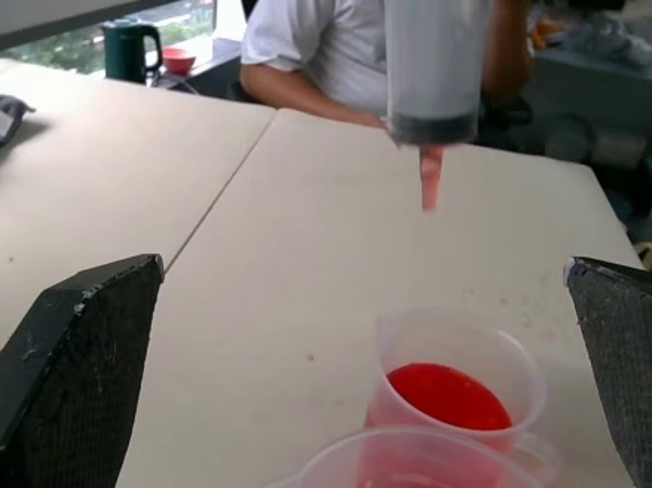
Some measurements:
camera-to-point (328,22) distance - 98.2cm
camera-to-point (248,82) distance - 102.9cm
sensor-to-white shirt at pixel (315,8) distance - 95.2cm
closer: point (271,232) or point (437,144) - point (437,144)
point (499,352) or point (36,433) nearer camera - point (36,433)
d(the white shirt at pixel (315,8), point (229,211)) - 57.8cm
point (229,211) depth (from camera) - 50.4cm
